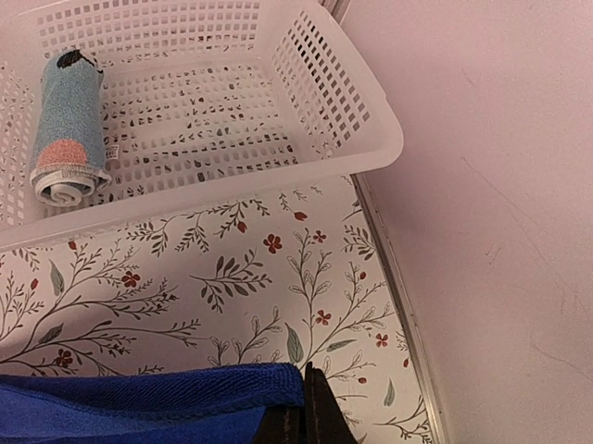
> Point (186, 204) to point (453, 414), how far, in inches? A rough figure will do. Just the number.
14
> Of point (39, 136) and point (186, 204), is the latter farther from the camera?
No
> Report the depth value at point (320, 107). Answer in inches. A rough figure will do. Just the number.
12
